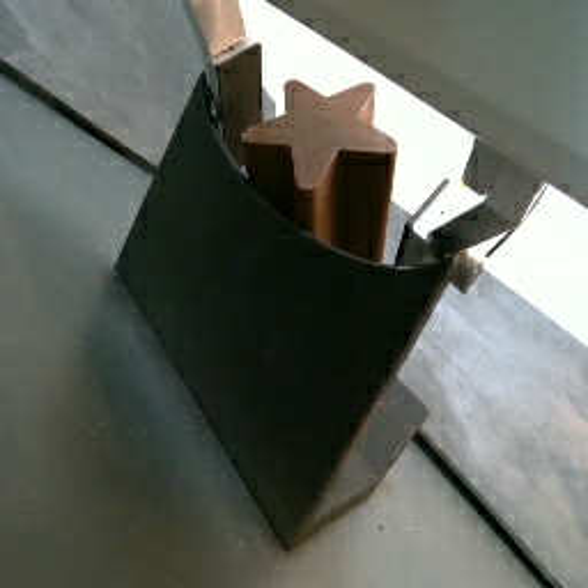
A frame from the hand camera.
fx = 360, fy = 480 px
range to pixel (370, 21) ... 7.2cm
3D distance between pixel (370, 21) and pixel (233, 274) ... 7.4cm
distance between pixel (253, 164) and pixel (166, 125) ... 31.4cm
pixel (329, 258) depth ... 10.8cm
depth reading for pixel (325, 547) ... 11.2cm
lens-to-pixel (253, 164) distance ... 12.8cm
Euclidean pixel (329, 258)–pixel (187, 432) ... 5.9cm
